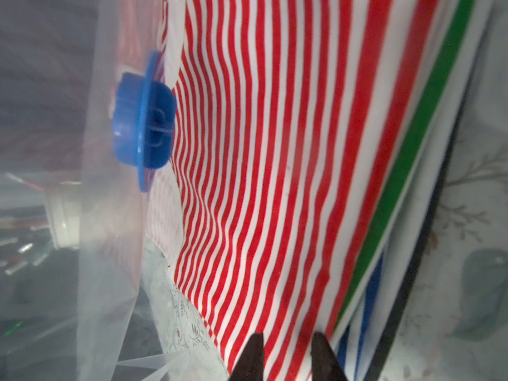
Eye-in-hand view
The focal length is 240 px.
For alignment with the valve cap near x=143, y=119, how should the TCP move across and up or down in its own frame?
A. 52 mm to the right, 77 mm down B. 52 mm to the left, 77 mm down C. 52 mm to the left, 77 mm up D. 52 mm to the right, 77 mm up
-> C
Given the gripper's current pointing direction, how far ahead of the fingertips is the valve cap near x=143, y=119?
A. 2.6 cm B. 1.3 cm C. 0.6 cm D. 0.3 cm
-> A
